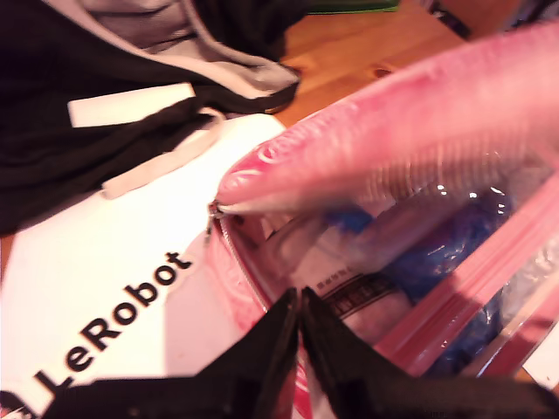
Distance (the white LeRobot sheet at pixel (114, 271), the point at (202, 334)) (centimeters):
7.4
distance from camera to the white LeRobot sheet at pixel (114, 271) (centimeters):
27.0
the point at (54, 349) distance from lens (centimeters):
23.9
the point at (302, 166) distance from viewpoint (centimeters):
15.3
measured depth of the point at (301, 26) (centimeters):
46.4
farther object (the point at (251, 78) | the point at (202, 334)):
point at (251, 78)
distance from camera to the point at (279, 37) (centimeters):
38.4
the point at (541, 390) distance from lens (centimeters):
5.5
